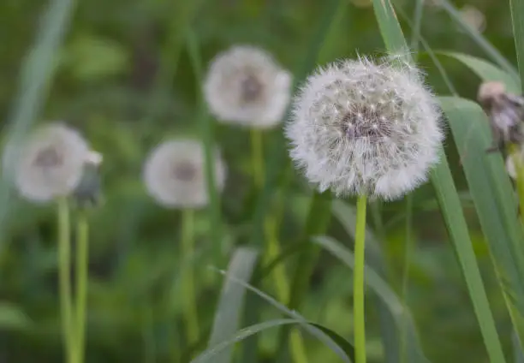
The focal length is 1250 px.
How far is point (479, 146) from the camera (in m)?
0.448
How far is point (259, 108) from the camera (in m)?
0.717
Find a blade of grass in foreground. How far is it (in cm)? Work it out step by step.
Pixel: (206, 143)
Opposite edges: (189, 30), (220, 254)
Apparent size = sqrt((220 - 189)^2 + (254 - 30)^2) = 226 px
Physical size: about 10.7 cm
Depth = focal length * physical size / apparent size = 1250 * 10.7 / 226 = 59.2 cm
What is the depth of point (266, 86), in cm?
73.2
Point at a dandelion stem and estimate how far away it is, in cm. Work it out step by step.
Pixel: (190, 276)
Opposite edges: (187, 209), (192, 342)
Apparent size = sqrt((192 - 187)^2 + (342 - 209)^2) = 133 px
Physical size: about 7.0 cm
Depth = focal length * physical size / apparent size = 1250 * 7.0 / 133 = 65.8 cm
